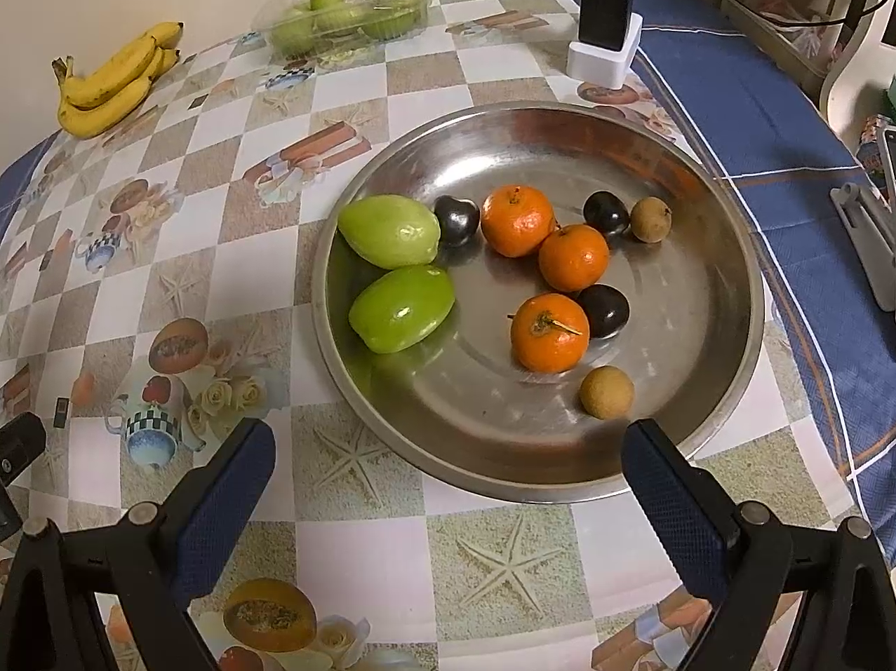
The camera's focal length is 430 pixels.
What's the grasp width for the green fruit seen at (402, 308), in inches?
I'd put it at 1.4 inches.
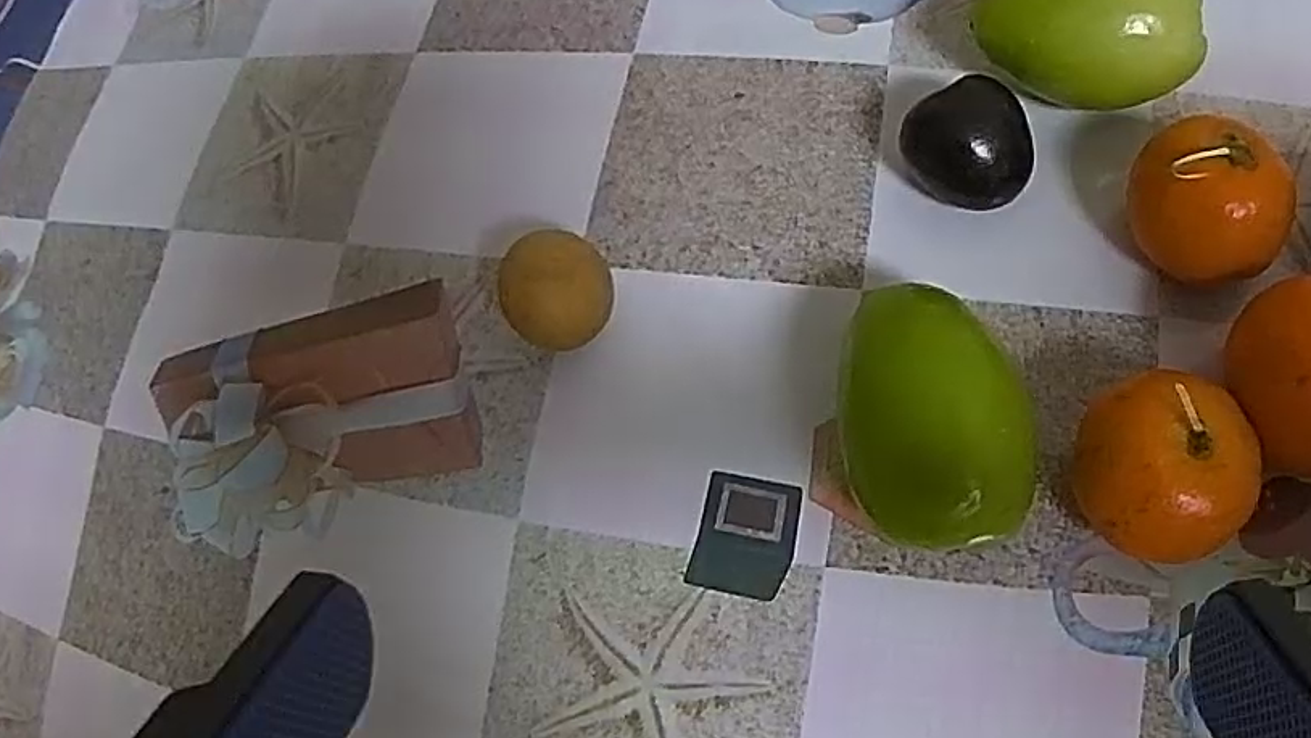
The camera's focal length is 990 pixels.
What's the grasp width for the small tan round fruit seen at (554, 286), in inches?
I'd put it at 1.0 inches.
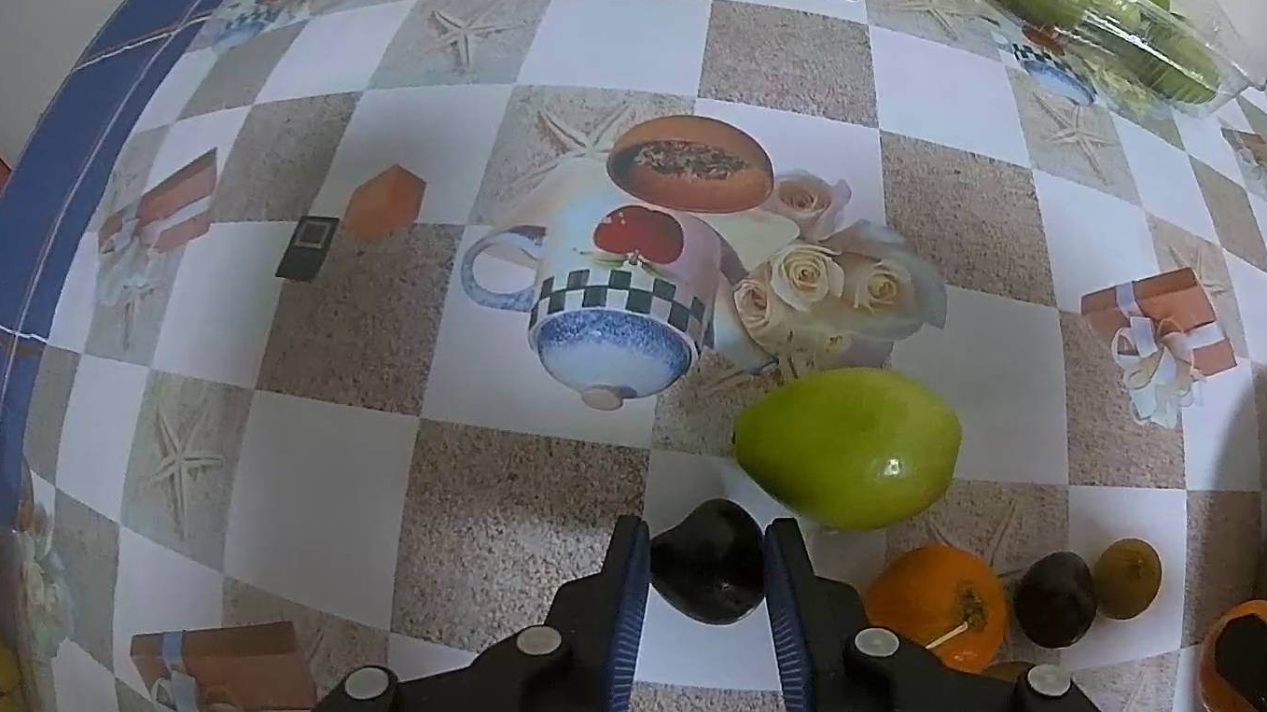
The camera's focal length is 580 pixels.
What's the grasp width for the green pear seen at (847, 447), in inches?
I'd put it at 1.4 inches.
